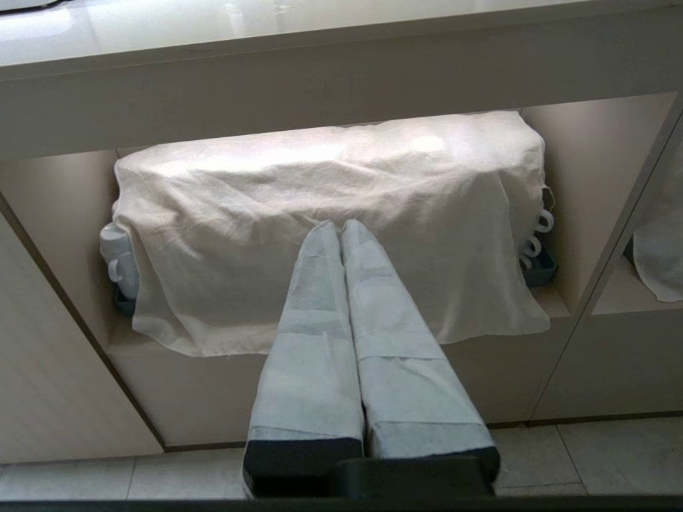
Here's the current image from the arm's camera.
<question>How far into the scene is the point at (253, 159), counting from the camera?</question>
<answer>From the viewpoint of this photo, the point at (253, 159) is 0.794 m away.</answer>
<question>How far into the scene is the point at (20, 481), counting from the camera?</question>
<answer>From the viewpoint of this photo, the point at (20, 481) is 0.991 m away.</answer>
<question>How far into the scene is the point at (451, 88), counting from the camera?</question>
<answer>From the viewpoint of this photo, the point at (451, 88) is 0.501 m away.</answer>
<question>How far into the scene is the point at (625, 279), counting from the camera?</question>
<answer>From the viewpoint of this photo, the point at (625, 279) is 0.856 m away.</answer>
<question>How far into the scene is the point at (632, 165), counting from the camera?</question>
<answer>From the viewpoint of this photo, the point at (632, 165) is 0.623 m away.</answer>
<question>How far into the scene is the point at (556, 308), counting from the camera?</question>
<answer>From the viewpoint of this photo, the point at (556, 308) is 0.810 m away.</answer>
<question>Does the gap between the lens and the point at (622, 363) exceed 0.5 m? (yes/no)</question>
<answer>yes</answer>
